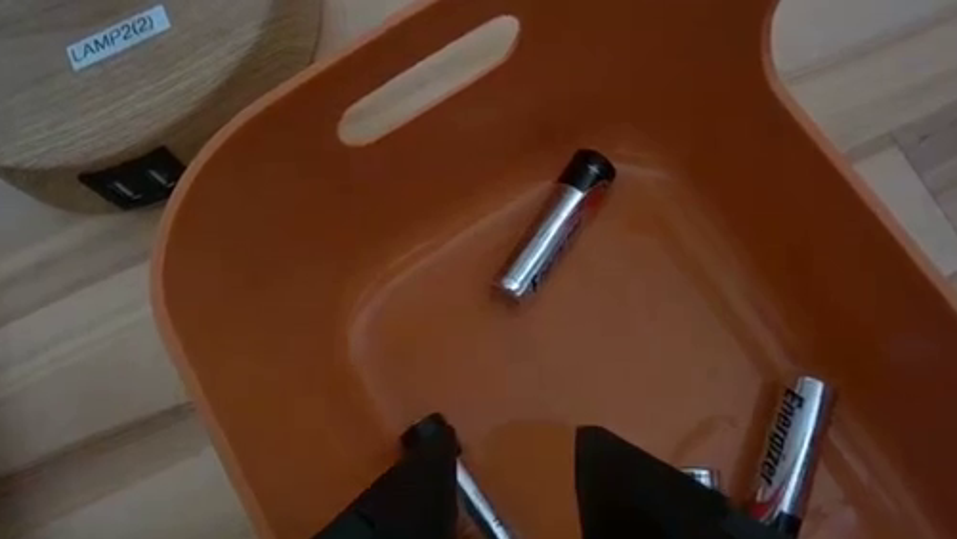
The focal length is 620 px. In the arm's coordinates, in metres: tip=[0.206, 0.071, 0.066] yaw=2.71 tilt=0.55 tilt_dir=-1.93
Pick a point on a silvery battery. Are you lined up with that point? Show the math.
Silvery battery: pixel (581, 188)
Going straight down, the gripper lands at: (498, 465)
Gap right in the image ≈ 0.024 m
Gap up in the image ≈ 0.078 m
Image right, in the arm's axes = (cos(yaw), sin(yaw)) = (cos(2.71), sin(2.71)) = (-0.908, 0.418)
Image up, in the arm's axes = (-sin(yaw), cos(yaw)) = (-0.418, -0.908)
Move = gap right × image right + gap up × image up = 0.024 × (-0.908, 0.418) + 0.078 × (-0.418, -0.908) = (-0.054, -0.061) m
Target = tip + move = (0.206, 0.071) + (-0.054, -0.061) = (0.152, 0.010) m
Distance to move = √((-0.054)² + (-0.061)²) = 0.081 m
Lined up (within 0.02 m)? 0.081 ≥ 0.02, so no
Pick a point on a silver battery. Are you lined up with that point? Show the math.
Silver battery: pixel (805, 404)
Going straight down, the gripper lands at: (498, 465)
Gap right in the image ≈ 0.079 m
Gap up in the image ≈ 0.015 m
Image right, in the arm's axes = (cos(yaw), sin(yaw)) = (cos(2.71), sin(2.71)) = (-0.908, 0.418)
Image up, in the arm's axes = (-sin(yaw), cos(yaw)) = (-0.418, -0.908)
Move = gap right × image right + gap up × image up = 0.079 × (-0.908, 0.418) + 0.015 × (-0.418, -0.908) = (-0.078, 0.019) m
Target = tip + move = (0.206, 0.071) + (-0.078, 0.019) = (0.128, 0.090) m
Distance to move = √((-0.078)² + 0.019²) = 0.080 m
Lined up (within 0.02 m)? 0.080 ≥ 0.02, so no
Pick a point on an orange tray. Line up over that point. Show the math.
Orange tray: pixel (742, 278)
Going straight down, the gripper lands at: (498, 465)
Gap right in the image ≈ 0.070 m
Gap up in the image ≈ 0.053 m
Image right, in the arm's axes = (cos(yaw), sin(yaw)) = (cos(2.71), sin(2.71)) = (-0.908, 0.418)
Image up, in the arm's axes = (-sin(yaw), cos(yaw)) = (-0.418, -0.908)
Move = gap right × image right + gap up × image up = 0.070 × (-0.908, 0.418) + 0.053 × (-0.418, -0.908) = (-0.086, -0.019) m
Target = tip + move = (0.206, 0.071) + (-0.086, -0.019) = (0.120, 0.052) m
Distance to move = √((-0.086)² + (-0.019)²) = 0.088 m
Lined up before moving (within 0.02 m)? 0.088 ≥ 0.02, so no
